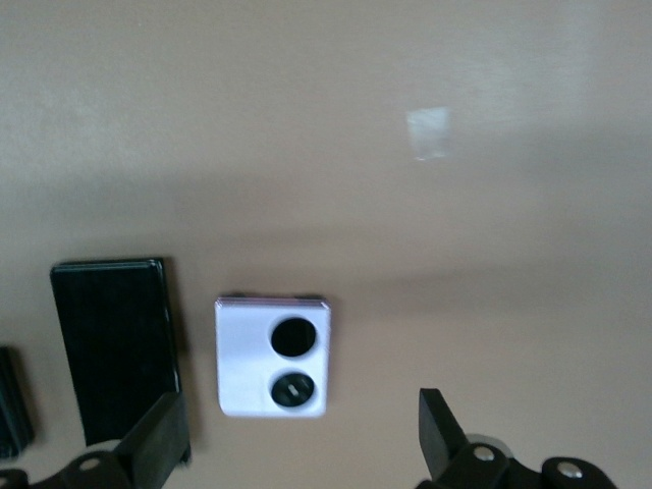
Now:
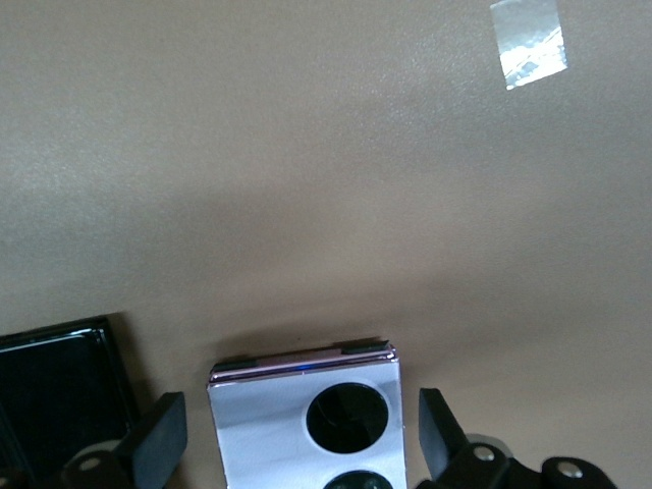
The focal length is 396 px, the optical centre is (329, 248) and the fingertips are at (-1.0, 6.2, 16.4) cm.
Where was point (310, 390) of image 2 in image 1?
[275, 317]
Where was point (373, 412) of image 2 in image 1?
[308, 333]
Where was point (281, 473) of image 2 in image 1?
[250, 364]
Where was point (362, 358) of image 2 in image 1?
[307, 304]
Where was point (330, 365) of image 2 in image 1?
[289, 305]
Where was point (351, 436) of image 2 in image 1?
[293, 347]
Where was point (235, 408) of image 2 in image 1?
[230, 321]
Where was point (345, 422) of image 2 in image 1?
[291, 338]
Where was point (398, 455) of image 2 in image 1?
[319, 363]
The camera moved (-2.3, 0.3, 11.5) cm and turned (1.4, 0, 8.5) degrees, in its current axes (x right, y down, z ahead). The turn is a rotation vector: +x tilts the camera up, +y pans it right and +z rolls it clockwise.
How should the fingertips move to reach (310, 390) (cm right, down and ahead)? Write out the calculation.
Match in image 1: (275, 317)
Lens distortion: small
Without the rotation = (275, 317) rotated by (-1.4, 0, -8.5) degrees = (286, 334)
Disparity in y = 334 − 390 = -56 px
Pixels from centre = 334 − 248 = 86 px
Depth = (focal length × move down − pixels from centre × move ahead) / disparity = (396 × 0.3 − 86 × 11.5) / (-56) = (118.8 − 989) / (-56) = -870.2 / (-56) = 15.5 cm
Right of the camera = (x − centre x) × depth / focal length = (310 − 329) × 15.5 / 396 = -0.7 cm
Down from the camera = (y − centre y) × depth / focal length = (390 − 248) × 15.5 / 396 = 5.6 cm
From the fingertips = (right, down, depth) − fingertips = (-0.7, 5.6, 15.5) − (-1.0, 6.2, 16.4) = (0.3, -0.6, -0.9) cm
Between the fingers? yes
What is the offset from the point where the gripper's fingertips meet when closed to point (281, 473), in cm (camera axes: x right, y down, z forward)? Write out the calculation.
Match in image 1: (250, 364)
Lens distortion: small
Without the rotation = (250, 364) rotated by (-1.4, 0, -8.5) degrees = (268, 385)
Disparity in y = 385 − 473 = -88 px
Pixels from centre = 385 − 248 = 137 px
Depth = (focal length × move down − pixels from centre × move ahead) / disparity = (396 × 0.3 − 137 × 11.5) / (-88) = (118.8 − 1575.5) / (-88) = -1456.7 / (-88) = 16.6 cm
Right of the camera = (x − centre x) × depth / focal length = (281 − 329) × 16.6 / 396 = -2.0 cm
Down from the camera = (y − centre y) × depth / focal length = (473 − 248) × 16.6 / 396 = 9.4 cm
From the fingertips = (right, down, depth) − fingertips = (-2.0, 9.4, 16.6) − (-1.0, 6.2, 16.4) = (-1.0, 3.2, 0.2) cm
Between the fingers? no
